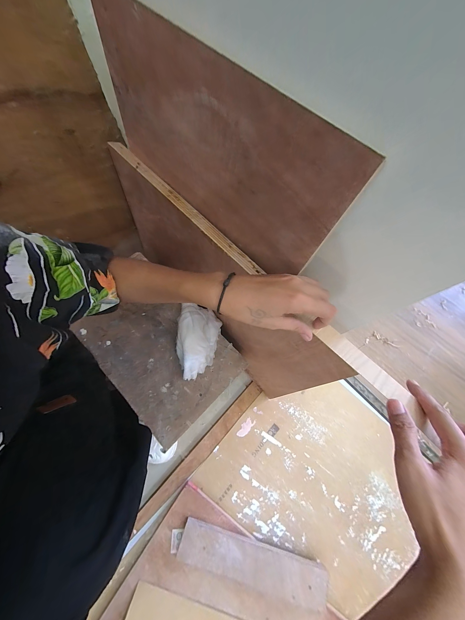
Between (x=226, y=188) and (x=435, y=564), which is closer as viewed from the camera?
(x=435, y=564)

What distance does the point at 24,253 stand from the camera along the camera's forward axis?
193 mm

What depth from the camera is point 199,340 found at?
16.96 inches

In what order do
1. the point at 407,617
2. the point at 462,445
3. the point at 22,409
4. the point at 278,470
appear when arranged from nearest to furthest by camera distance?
the point at 407,617 → the point at 462,445 → the point at 22,409 → the point at 278,470

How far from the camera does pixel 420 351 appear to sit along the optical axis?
68.4 centimetres

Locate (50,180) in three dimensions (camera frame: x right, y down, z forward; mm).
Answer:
(-336, -238, 391)

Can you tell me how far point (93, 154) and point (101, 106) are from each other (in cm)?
7.8

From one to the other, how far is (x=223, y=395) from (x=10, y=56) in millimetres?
712

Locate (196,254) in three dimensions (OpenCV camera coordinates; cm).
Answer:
(-6.7, -10.2, 39.3)

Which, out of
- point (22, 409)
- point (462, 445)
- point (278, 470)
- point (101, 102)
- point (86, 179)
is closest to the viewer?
point (462, 445)

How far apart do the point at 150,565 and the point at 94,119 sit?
2.870 feet

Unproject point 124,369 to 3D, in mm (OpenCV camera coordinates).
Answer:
(-226, 126, 446)

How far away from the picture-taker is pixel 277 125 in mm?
184

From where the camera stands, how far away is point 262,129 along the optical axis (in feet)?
0.633

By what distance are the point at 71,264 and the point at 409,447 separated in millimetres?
379

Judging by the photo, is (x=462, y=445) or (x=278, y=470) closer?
(x=462, y=445)

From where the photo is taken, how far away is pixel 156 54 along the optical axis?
22.5cm

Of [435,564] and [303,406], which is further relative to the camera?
[303,406]

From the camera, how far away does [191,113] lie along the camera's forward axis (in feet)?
0.777

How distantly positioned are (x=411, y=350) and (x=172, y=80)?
2.859ft

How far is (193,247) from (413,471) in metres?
0.391

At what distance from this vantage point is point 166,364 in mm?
454

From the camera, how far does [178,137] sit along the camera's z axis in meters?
0.275
